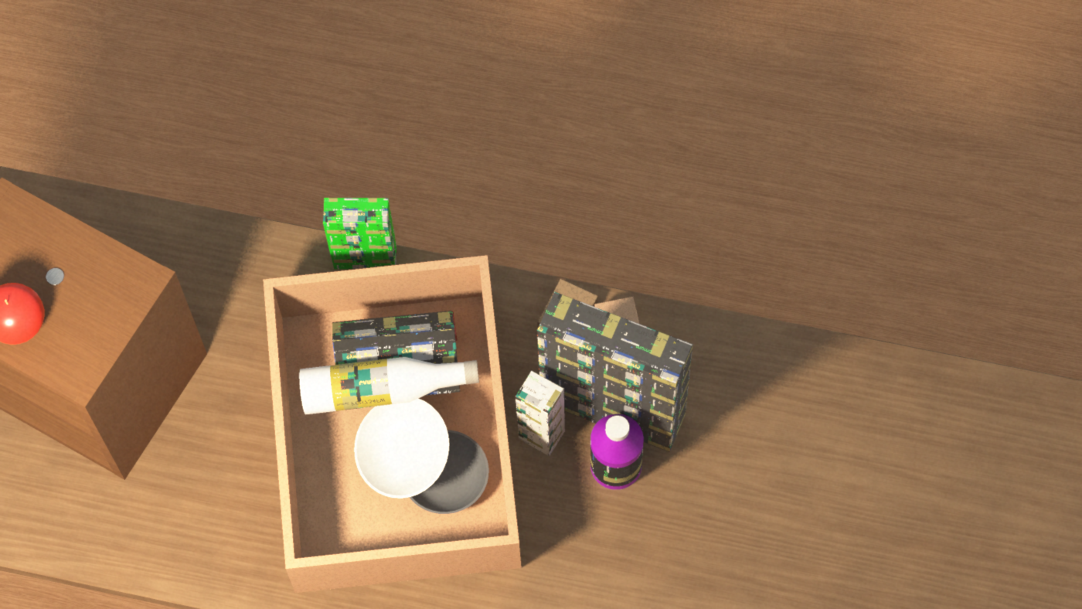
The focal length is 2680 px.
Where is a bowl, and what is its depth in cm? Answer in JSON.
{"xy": [401, 448], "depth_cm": 356.4}
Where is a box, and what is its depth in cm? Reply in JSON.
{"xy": [540, 413], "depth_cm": 344.8}
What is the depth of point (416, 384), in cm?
349.4
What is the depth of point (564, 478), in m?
3.590
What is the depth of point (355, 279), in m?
3.573
